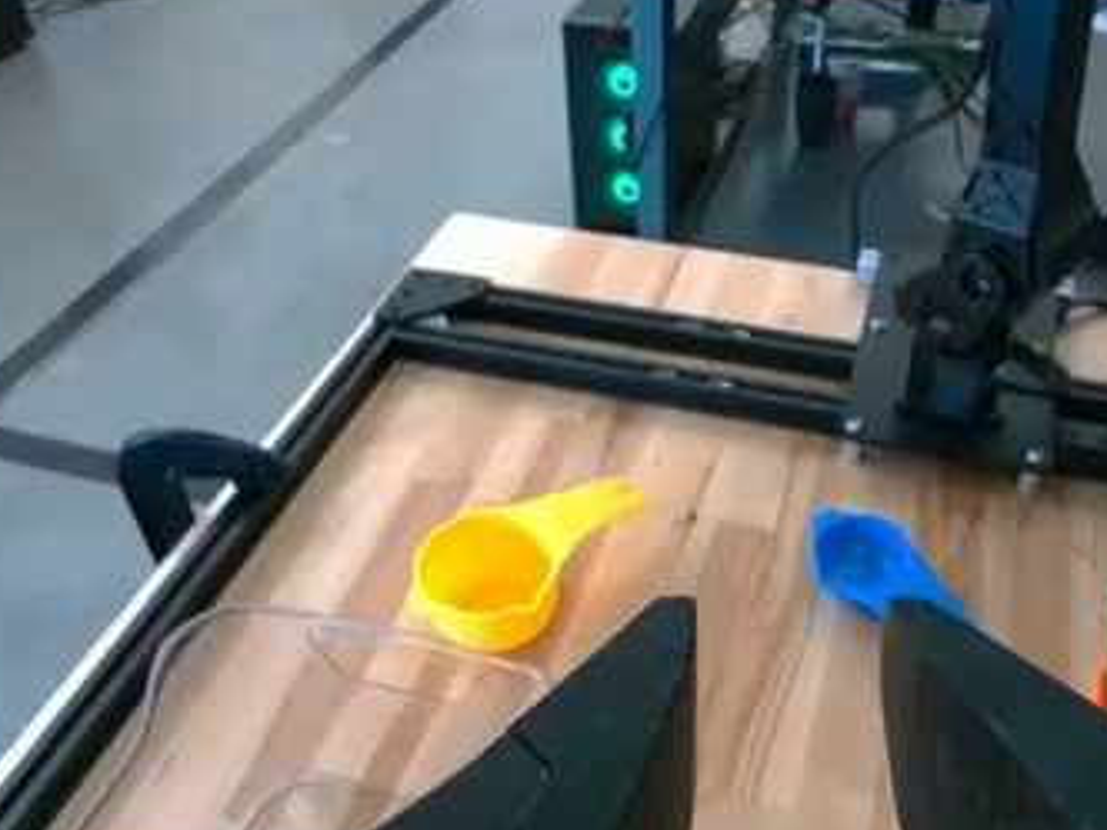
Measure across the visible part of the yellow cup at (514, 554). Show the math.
Real size ≈ 11.1 cm
Opposite edges: (438, 631), (584, 485)
Apparent size = √((584 − 438)² + (631 − 485)²) = 206 px
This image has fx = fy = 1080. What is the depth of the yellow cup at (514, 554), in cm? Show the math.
Distance from the camera = focal length × real size ÷ apparent size = 1080 × 11.1 ÷ 206 = 58.2 cm
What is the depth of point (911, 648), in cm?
9.5
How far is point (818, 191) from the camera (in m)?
2.39
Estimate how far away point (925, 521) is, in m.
0.63
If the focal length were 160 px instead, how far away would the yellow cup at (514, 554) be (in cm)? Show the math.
Distance from the camera = focal length × real size ÷ apparent size = 160 × 11.1 ÷ 206 = 8.6 cm
